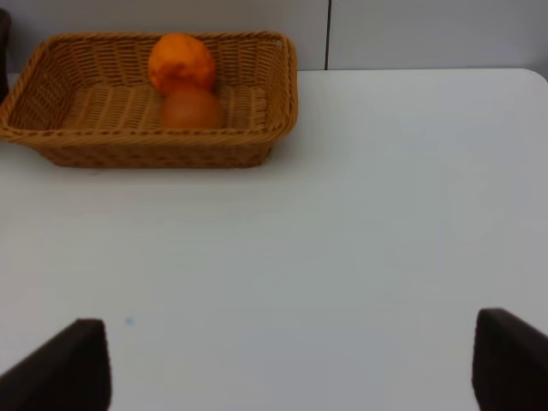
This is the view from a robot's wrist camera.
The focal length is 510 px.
Can you measure pixel (47, 62) to pixel (514, 113)?
[A] 54.3 cm [B] 99.4 cm
=> [A] 54.3 cm
Please tell me whether pixel (47, 62) or pixel (225, 132) is farther from the camera.
[A] pixel (225, 132) [B] pixel (47, 62)
=> [B] pixel (47, 62)
Pixel (174, 53) — depth?
[A] 56.2 cm [B] 25.7 cm
=> [A] 56.2 cm
